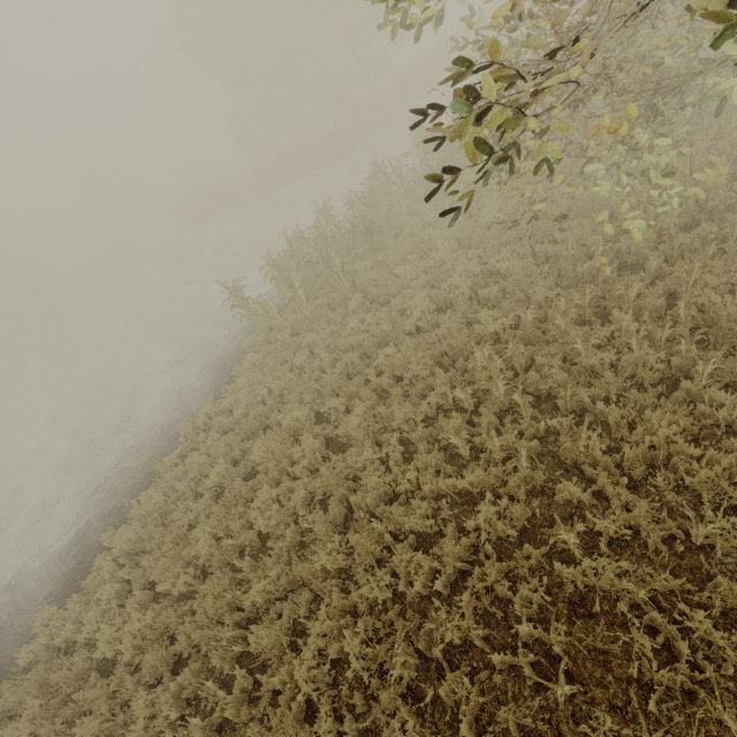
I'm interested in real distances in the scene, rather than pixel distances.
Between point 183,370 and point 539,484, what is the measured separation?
12752 millimetres

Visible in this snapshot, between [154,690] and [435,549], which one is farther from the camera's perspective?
[154,690]

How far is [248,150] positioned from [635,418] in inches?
1375

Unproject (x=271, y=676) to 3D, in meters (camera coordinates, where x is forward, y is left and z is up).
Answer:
(5.05, 1.33, -4.22)

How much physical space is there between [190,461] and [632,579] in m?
8.32

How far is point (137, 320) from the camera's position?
21.8m

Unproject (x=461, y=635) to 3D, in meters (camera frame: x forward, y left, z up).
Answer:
(4.35, -1.09, -3.15)

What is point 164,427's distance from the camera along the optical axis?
37.4 ft

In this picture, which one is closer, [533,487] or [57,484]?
[533,487]

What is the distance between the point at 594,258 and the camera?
730 centimetres

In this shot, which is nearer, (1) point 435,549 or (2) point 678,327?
(1) point 435,549

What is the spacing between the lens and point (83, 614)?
723cm

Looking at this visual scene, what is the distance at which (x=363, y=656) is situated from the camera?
458 cm

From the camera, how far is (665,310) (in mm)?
6156

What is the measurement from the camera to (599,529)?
14.2 feet

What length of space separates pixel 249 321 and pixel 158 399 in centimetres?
419

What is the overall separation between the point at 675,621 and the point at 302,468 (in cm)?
570

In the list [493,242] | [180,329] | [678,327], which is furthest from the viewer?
[180,329]

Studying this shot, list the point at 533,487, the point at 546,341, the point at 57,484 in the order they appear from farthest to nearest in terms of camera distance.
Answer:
the point at 57,484
the point at 546,341
the point at 533,487
